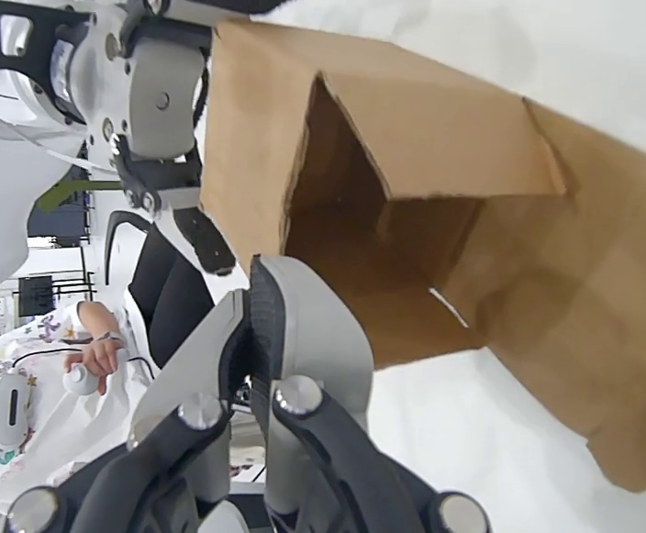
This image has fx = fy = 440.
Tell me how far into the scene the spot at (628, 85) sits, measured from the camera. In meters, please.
0.124 m
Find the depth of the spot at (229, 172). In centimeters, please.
16.7 cm
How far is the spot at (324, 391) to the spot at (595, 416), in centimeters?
10.2 cm
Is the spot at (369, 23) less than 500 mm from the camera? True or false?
true
